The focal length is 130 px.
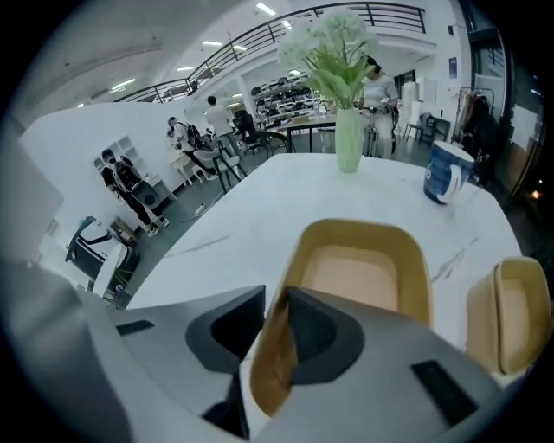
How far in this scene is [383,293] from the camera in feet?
0.319

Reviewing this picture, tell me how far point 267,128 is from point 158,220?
403.6 cm

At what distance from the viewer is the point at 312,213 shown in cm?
20.1

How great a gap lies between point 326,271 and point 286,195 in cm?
16.3

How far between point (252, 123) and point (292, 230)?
3.529 m

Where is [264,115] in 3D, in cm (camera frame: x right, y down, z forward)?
(-46.2, -351.0, 359.0)

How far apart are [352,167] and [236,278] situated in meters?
0.289

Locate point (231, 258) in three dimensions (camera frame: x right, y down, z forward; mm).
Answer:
(-68, 53, 181)

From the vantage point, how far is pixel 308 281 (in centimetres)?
12.9

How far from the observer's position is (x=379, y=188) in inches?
7.81

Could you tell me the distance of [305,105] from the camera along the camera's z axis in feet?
9.940

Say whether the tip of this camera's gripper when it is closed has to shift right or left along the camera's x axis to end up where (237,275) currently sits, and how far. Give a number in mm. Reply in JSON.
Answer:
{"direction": "left", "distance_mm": 46}

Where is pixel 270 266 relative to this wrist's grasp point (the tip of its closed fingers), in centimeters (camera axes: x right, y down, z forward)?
(-0.3, 0.3, 5.1)

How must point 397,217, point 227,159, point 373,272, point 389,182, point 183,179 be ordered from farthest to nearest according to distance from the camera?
point 183,179, point 227,159, point 389,182, point 397,217, point 373,272

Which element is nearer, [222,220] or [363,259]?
[363,259]

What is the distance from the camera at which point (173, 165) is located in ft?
8.275

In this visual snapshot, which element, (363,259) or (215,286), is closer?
(363,259)

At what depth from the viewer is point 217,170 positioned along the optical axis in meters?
1.522

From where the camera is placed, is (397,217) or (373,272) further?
(397,217)

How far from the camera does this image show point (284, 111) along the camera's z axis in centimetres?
335.5

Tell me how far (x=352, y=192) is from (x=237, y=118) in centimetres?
352.3

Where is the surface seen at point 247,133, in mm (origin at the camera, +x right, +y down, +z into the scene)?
(-790, -2231, 2884)

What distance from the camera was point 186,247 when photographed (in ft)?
0.727

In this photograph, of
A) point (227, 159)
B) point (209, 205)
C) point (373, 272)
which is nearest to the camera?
point (373, 272)

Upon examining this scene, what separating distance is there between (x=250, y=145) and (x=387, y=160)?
382.6 cm

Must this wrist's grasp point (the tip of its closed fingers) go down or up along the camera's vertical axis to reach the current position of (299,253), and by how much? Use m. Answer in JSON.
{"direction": "up", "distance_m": 0.021}

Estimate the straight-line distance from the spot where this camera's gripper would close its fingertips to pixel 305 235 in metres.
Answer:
0.059
